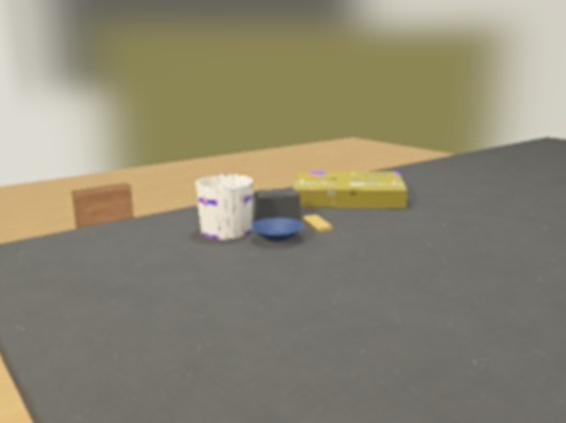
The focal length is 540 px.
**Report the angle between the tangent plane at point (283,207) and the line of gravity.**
roughly 0 deg

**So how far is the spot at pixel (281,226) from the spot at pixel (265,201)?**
roughly 0.06 m

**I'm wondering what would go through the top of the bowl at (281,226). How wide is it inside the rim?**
roughly 0.08 m

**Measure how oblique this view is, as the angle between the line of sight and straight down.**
roughly 74 deg

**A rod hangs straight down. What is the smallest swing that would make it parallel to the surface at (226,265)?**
roughly 90 deg

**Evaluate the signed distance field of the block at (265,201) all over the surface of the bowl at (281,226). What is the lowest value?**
roughly 0.03 m

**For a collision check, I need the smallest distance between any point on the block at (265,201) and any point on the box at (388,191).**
roughly 0.04 m

